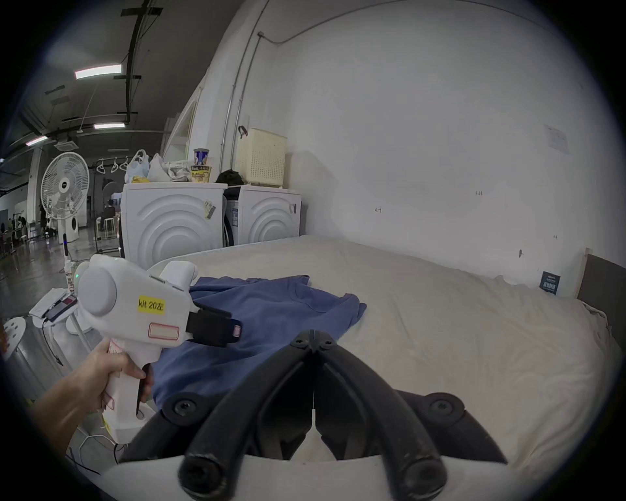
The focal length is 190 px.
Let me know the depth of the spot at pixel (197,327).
about 17.2 centimetres
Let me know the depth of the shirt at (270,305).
about 37.8 centimetres
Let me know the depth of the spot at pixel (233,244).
about 108.1 centimetres
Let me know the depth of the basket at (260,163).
about 130.9 centimetres
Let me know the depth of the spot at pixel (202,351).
about 23.1 centimetres
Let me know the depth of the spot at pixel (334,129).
about 127.5 centimetres
